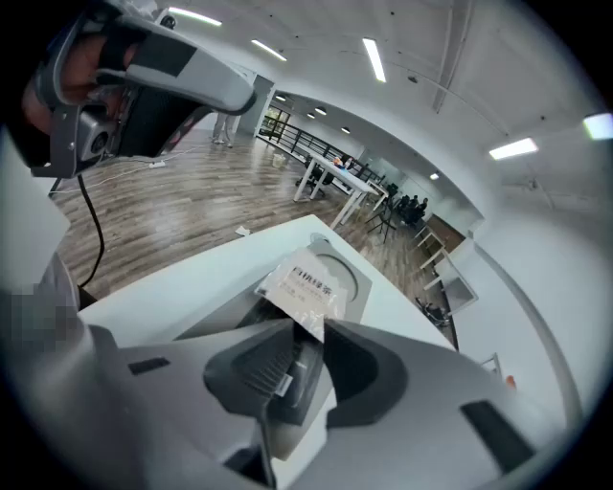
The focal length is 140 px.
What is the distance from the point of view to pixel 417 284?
223.0 cm

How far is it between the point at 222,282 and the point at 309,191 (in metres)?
2.76

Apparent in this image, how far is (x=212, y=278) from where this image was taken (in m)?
0.17

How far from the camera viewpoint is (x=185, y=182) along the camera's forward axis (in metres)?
1.31

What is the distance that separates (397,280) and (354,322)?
229.9cm

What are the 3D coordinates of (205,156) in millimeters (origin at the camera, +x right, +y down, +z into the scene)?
(-1768, -1584, 1934)

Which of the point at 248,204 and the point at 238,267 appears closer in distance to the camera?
the point at 238,267

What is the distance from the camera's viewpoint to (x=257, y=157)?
291.5 cm

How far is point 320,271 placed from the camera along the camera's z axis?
0.17 m

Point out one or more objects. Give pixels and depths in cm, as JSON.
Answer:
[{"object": "dark packet", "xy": [300, 380], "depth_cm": 8.6}, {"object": "tray", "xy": [232, 308], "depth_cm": 10.2}]

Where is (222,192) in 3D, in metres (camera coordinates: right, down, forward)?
(-1.008, -0.655, 1.502)

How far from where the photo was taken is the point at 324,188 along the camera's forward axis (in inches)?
132.55

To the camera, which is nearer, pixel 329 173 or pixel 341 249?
pixel 341 249

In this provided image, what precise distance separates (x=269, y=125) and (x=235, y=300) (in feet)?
20.79

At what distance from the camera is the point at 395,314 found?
28.7cm

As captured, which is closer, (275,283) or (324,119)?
(275,283)

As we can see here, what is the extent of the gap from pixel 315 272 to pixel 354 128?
607.9 centimetres

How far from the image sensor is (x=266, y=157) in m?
3.21
